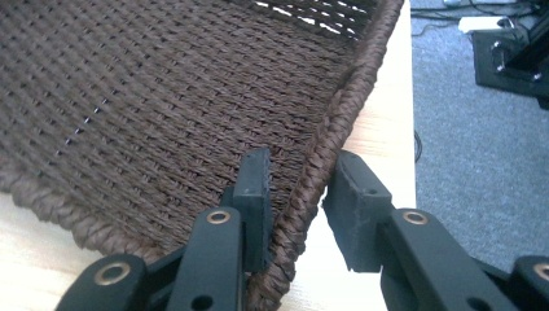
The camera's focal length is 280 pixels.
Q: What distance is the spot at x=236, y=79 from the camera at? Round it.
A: Somewhere near 20 centimetres.
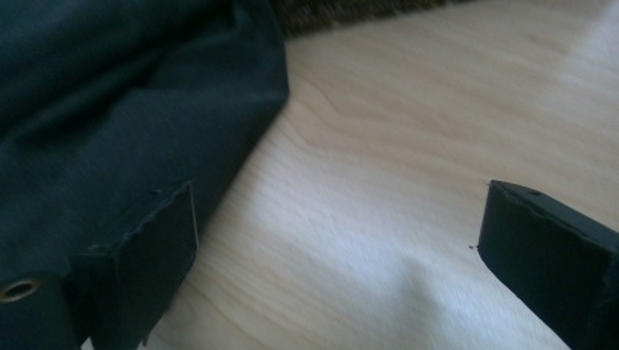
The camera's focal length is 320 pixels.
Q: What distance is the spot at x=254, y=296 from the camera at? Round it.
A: Somewhere near 13 centimetres.
